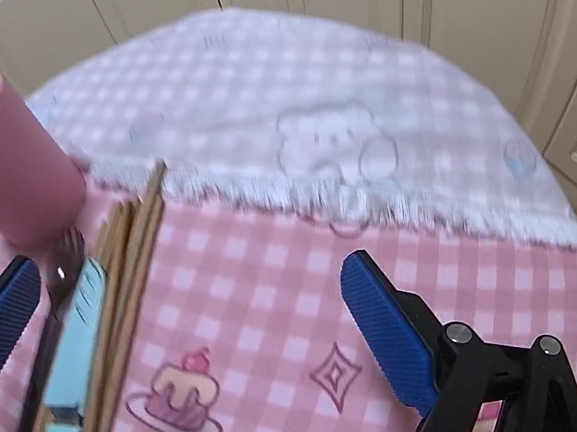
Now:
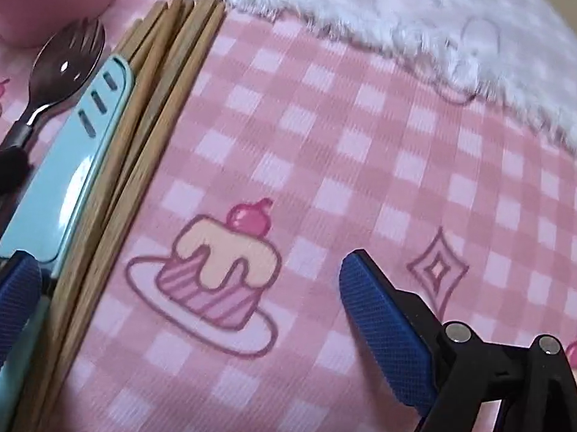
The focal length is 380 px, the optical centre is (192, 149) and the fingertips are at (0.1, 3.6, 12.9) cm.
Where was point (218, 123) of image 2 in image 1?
[168, 299]
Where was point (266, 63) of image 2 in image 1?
[197, 243]
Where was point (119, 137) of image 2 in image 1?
[105, 319]
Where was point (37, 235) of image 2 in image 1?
[66, 389]
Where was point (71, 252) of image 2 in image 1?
[89, 396]
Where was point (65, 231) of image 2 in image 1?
[83, 385]
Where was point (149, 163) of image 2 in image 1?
[128, 333]
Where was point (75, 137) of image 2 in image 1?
[77, 323]
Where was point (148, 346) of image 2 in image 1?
out of view
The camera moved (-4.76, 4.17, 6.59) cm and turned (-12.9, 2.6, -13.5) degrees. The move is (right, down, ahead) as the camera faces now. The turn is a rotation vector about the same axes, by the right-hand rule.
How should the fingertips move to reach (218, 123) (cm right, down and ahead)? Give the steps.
In image 1: (168, 299)
Lens distortion: small
Without the rotation = (168, 299) rotated by (12.9, -2.6, 13.5) degrees = (130, 197)
Shift in x = 130 − 218 = -88 px
Pixels from centre = 130 − 192 = -62 px
Depth = (focal length × move right − pixels from centre × move ahead) / shift = (380 × (-4.76) − (-62) × 6.59) / (-88) = (-1808.8 − (-408.58)) / (-88) = -1400.22 / (-88) = 15.9 cm
Right of the camera = (x − centre x) × depth / focal length = (218 − 192) × 15.9 / 380 = 1.1 cm
Down from the camera = (y − centre y) × depth / focal length = (123 − 149) × 15.9 / 380 = -1.1 cm
From the fingertips = (right, down, depth) − fingertips = (1.1, -1.1, 15.9) − (0.1, 3.6, 12.9) = (1.0, -4.7, 3.0) cm
Between the fingers? no
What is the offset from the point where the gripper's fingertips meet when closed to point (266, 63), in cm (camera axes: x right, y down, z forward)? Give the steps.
In image 1: (197, 243)
Lens distortion: small
Without the rotation = (197, 243) rotated by (12.9, -2.6, 13.5) degrees = (168, 153)
Shift in x = 168 − 266 = -98 px
Pixels from centre = 168 − 192 = -24 px
Depth = (focal length × move right − pixels from centre × move ahead) / shift = (380 × (-4.76) − (-24) × 6.59) / (-98) = (-1808.8 − (-158.16)) / (-98) = -1650.64 / (-98) = 16.8 cm
Right of the camera ≈ 3.4 cm
Down from the camera ≈ -3.9 cm
From the fingertips = (right, down, depth) − fingertips = (3.4, -3.9, 16.8) − (0.1, 3.6, 12.9) = (3.3, -7.5, 3.9) cm
Between the fingers? no
